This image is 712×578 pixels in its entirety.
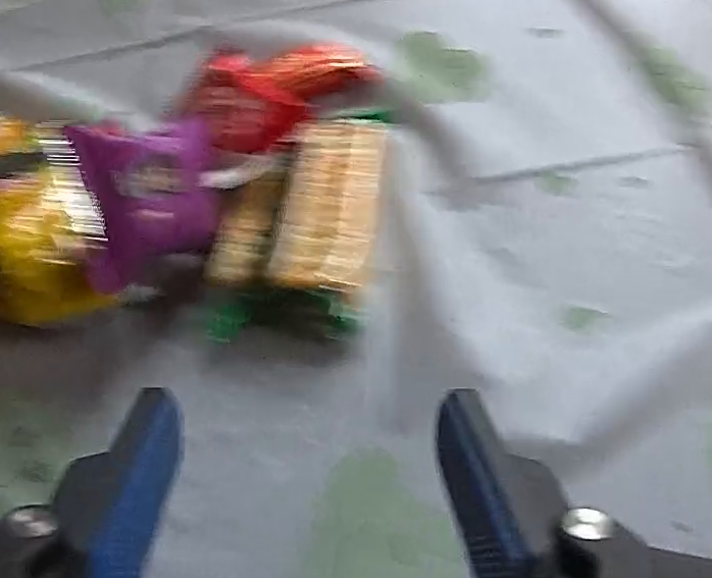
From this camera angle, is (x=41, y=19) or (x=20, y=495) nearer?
(x=20, y=495)

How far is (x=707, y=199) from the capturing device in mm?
228

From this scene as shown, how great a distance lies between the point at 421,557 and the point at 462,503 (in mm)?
72

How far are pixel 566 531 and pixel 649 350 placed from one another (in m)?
0.134

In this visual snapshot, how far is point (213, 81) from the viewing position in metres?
0.269

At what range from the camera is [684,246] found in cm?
21.6

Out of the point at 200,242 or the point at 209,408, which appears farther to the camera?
the point at 200,242

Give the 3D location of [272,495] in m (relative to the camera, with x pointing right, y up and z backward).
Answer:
(-0.023, -0.061, -0.176)

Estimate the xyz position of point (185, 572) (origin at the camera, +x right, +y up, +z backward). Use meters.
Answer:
(-0.047, -0.082, -0.162)

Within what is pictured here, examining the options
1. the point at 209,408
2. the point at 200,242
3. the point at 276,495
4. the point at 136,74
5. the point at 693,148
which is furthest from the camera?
the point at 136,74

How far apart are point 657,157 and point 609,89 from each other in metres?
0.051

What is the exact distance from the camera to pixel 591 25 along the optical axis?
1.022 feet

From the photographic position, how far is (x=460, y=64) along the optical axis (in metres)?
0.301

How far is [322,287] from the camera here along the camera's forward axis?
0.204 meters

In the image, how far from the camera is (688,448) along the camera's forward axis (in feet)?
0.553

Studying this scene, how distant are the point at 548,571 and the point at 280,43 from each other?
314mm

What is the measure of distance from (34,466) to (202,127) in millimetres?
142

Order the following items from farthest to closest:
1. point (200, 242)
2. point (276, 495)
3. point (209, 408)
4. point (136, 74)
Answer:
point (136, 74) → point (200, 242) → point (209, 408) → point (276, 495)

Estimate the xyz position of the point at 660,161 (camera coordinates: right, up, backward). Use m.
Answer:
(0.133, 0.052, -0.245)

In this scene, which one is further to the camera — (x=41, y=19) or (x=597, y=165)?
(x=41, y=19)

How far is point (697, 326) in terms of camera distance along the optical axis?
0.193m

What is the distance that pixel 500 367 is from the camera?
7.70 inches

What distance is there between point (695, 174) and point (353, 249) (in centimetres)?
15.3
